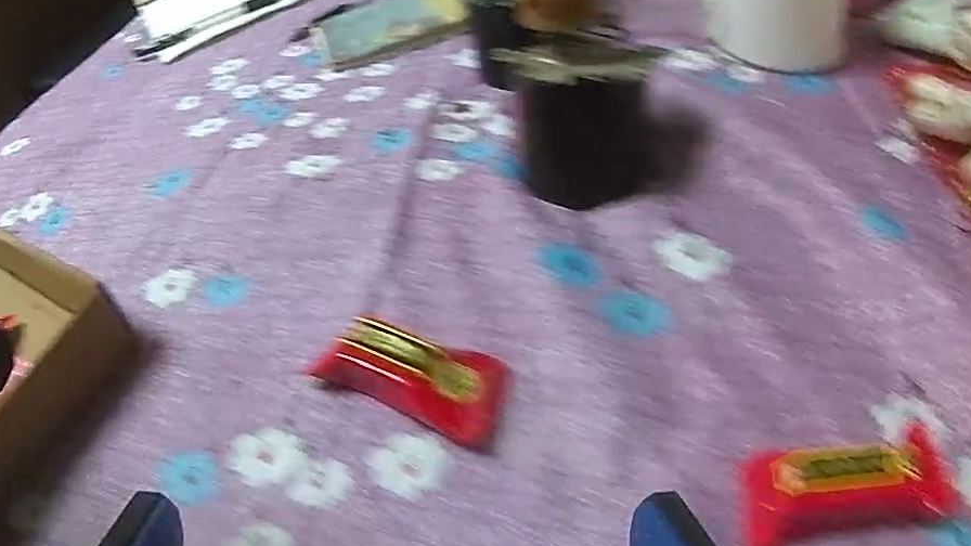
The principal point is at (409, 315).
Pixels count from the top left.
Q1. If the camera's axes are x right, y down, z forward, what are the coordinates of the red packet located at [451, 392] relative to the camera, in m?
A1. [0.014, 0.024, 0.213]

